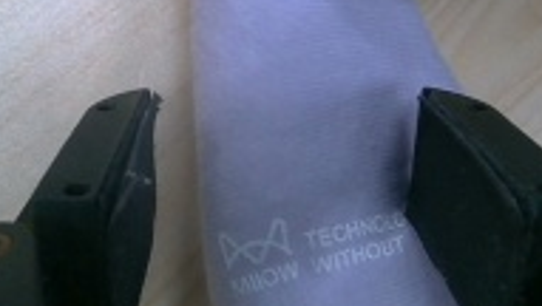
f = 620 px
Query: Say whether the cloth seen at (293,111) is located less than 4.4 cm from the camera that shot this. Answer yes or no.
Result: no
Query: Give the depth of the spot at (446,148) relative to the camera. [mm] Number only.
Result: 84
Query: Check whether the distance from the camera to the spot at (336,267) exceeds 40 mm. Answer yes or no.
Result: yes
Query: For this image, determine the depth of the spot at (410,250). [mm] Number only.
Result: 91
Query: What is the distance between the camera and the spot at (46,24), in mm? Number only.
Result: 118
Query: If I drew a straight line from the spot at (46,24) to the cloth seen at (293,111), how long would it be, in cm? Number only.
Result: 5.9
